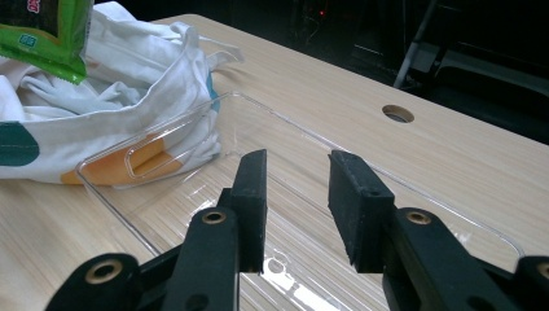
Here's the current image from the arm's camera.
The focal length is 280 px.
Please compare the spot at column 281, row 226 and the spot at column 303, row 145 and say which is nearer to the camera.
The spot at column 281, row 226
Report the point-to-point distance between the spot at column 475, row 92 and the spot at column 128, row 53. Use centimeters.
107.2 cm
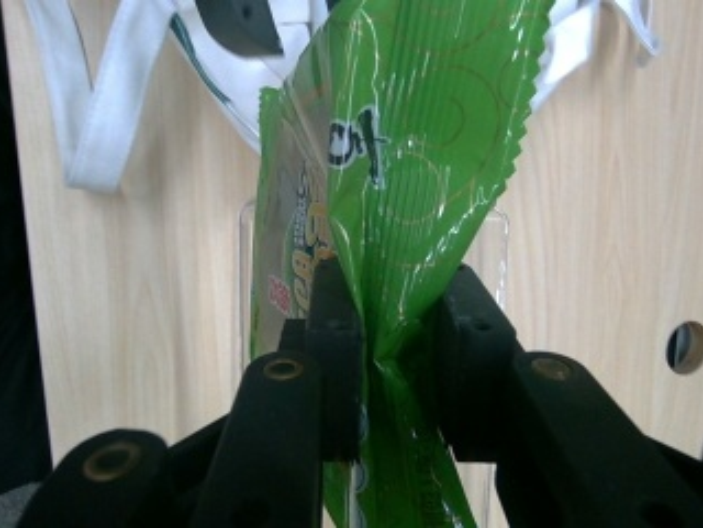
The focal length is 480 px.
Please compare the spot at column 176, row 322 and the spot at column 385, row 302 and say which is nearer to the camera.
The spot at column 385, row 302
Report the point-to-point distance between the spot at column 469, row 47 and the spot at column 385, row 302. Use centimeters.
4.4 cm
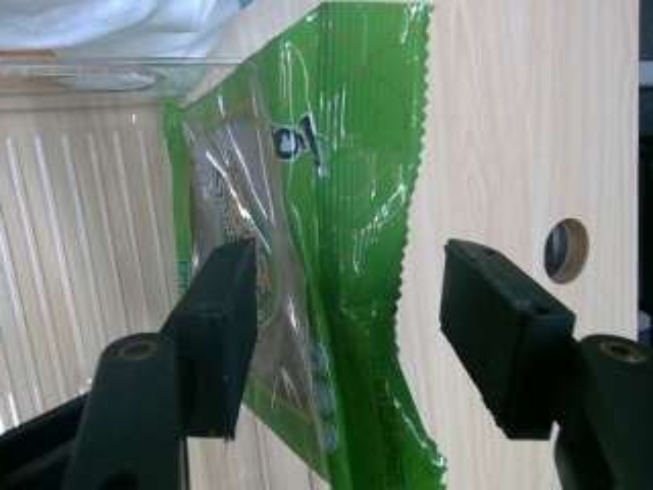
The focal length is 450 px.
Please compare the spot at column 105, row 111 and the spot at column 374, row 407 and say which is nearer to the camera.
The spot at column 374, row 407
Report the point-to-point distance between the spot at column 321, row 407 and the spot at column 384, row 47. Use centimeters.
7.1 cm
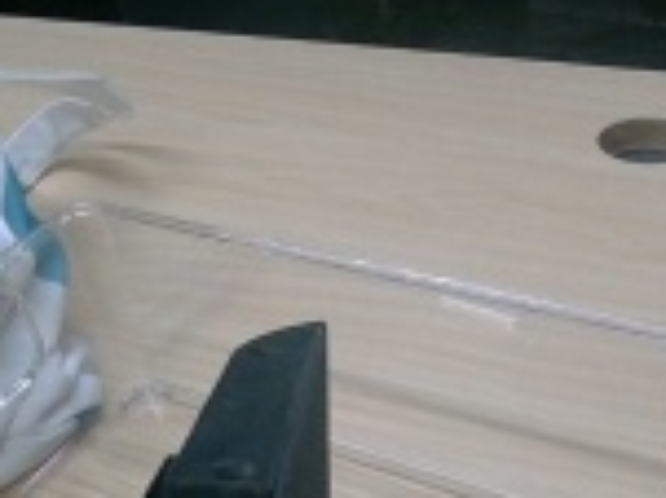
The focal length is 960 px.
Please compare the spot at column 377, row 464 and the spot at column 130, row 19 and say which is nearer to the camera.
The spot at column 377, row 464
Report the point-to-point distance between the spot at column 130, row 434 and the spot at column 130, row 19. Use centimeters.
152.4 cm
